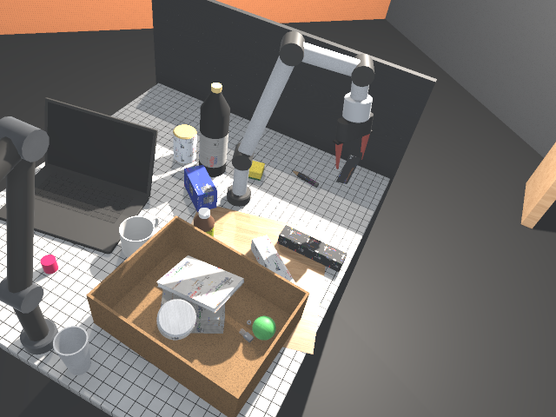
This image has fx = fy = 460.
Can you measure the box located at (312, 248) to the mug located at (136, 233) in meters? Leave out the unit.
0.49
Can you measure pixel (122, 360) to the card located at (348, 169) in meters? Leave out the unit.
0.77
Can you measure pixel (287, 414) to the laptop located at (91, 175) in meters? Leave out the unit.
1.23
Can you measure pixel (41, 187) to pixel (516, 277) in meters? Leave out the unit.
2.43
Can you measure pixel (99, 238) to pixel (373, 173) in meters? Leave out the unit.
0.92
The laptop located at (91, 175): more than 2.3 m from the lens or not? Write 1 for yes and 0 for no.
0
